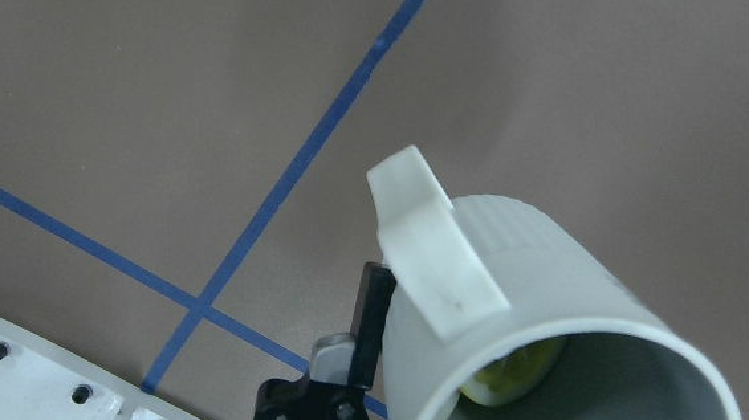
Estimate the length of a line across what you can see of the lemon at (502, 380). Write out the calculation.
Actual span ≈ 3.8 cm
Edges: (469, 398), (561, 350)
Span in pixels = √((561 − 469)² + (398 − 350)²) = 104 px
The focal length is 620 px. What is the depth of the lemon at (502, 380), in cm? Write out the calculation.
Depth = focal length × actual span / span in pixels = 620 × 3.8 / 104 = 22.7 cm
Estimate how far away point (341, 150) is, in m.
0.369
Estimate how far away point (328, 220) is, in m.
0.384
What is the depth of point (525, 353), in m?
0.223
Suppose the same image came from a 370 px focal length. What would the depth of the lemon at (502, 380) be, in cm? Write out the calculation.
Depth = focal length × actual span / span in pixels = 370 × 3.8 / 104 = 13.5 cm
